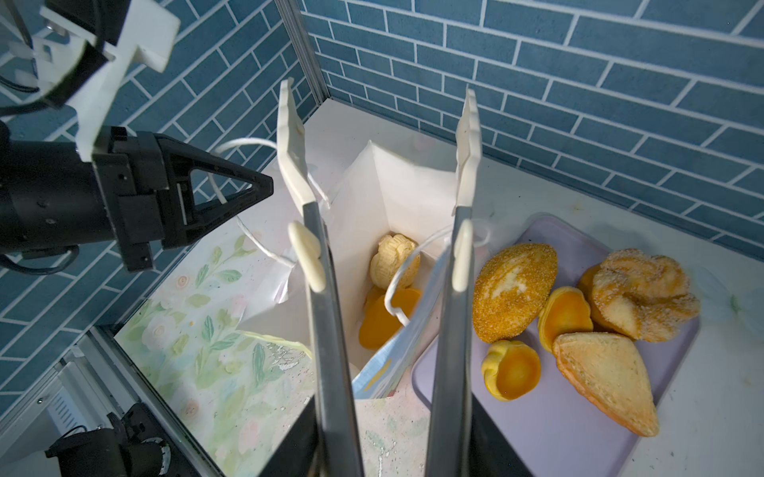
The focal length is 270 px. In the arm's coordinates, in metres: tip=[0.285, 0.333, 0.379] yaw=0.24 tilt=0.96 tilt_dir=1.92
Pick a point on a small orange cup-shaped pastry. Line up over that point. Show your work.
Small orange cup-shaped pastry: pixel (563, 317)
Spot straight below the gripper: (419, 401)
Error right in the picture ~ 0.215 m
Error up in the picture ~ 0.102 m
Picture right, in the arm's axes = (cos(yaw), sin(yaw)) = (cos(0.24), sin(0.24)) = (0.971, 0.238)
Picture up, in the arm's axes = (-sin(yaw), cos(yaw)) = (-0.238, 0.971)
Move = error right * picture right + error up * picture up = 0.215 * (0.971, 0.238) + 0.102 * (-0.238, 0.971) = (0.184, 0.150) m
New position = tip + move = (0.285, 0.333) + (0.184, 0.150) = (0.469, 0.483) m
Length of the move = sqrt(0.184**2 + 0.150**2) = 0.237 m
Already lined up (within 0.02 m)? 0.237 >= 0.02, so no
